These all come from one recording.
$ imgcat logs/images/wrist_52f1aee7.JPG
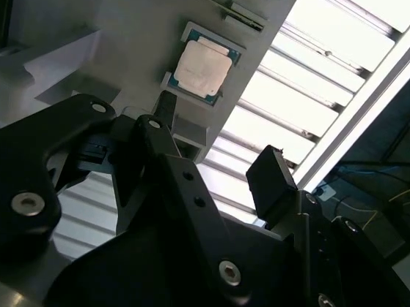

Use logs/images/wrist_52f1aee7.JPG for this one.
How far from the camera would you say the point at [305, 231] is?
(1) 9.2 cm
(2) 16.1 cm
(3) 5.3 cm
1
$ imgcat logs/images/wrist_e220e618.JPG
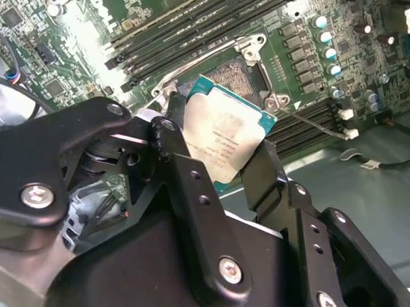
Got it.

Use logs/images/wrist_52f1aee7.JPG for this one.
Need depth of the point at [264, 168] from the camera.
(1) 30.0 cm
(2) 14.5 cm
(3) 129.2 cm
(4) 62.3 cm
2
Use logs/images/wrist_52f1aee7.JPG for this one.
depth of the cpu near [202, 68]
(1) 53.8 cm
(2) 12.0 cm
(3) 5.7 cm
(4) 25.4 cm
4
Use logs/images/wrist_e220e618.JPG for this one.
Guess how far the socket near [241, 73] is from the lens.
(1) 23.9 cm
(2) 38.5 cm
1
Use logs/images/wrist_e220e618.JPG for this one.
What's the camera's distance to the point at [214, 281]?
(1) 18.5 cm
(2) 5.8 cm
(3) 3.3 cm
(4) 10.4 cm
2
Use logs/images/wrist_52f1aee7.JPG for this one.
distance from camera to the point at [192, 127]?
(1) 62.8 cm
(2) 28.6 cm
2
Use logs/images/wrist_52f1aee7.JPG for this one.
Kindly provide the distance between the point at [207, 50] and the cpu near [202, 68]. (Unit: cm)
1.7 cm
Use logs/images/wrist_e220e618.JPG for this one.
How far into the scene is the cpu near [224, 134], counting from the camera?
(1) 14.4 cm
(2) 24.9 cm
1
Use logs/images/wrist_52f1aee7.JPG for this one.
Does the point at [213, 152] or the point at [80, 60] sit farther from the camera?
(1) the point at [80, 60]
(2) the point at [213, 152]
2
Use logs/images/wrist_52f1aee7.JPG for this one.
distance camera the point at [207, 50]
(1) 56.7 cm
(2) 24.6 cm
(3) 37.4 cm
2
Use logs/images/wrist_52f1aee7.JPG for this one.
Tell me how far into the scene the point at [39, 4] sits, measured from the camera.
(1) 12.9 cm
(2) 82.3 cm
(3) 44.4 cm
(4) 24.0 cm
4
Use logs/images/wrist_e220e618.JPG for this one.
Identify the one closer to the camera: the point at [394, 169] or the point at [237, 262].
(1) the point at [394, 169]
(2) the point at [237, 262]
2
